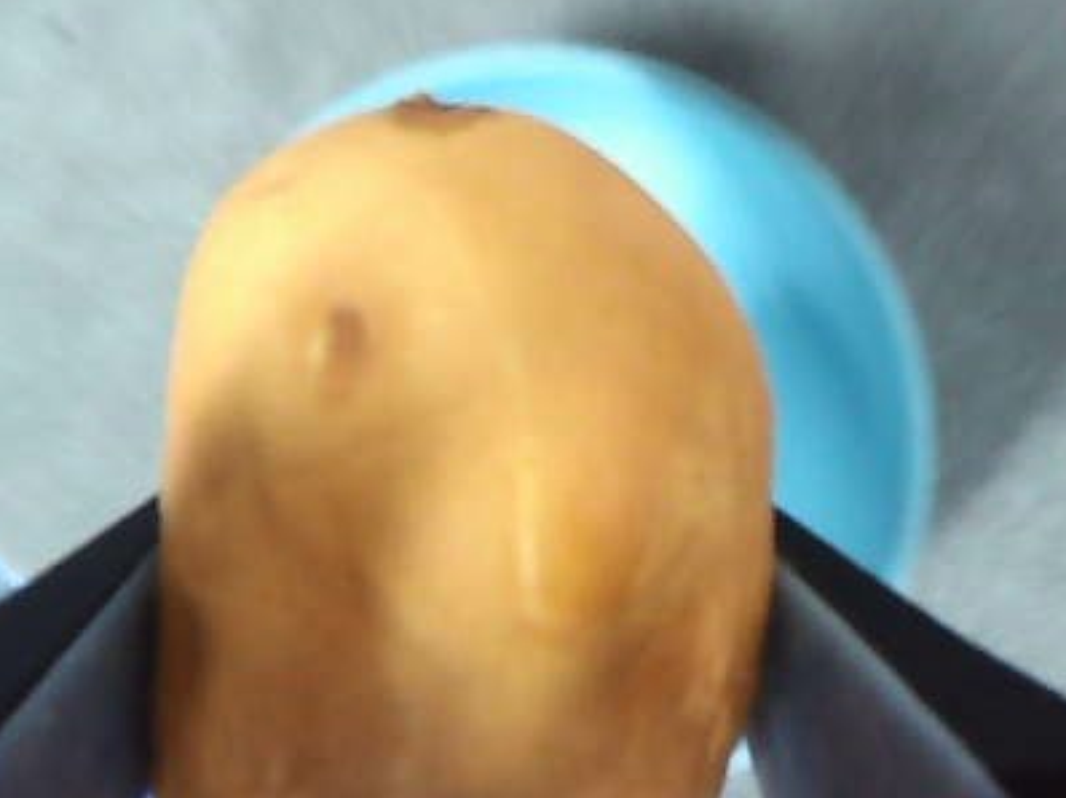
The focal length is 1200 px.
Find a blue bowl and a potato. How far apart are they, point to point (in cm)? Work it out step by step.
Blue bowl: at (812, 279), depth ≈ 20.3 cm
Potato: at (467, 547), depth ≈ 8.6 cm
Gap across the image ≈ 6.1 cm
Depth gap = 20.3 - 8.6 = 11.7 cm
Straight-line distance = sqrt(gap across the image^2 + depth gap^2) = sqrt(6.1^2 + 11.7^2) = 13.2 cm
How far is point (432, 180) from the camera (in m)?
0.097
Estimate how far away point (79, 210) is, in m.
0.267
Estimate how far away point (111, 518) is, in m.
0.269
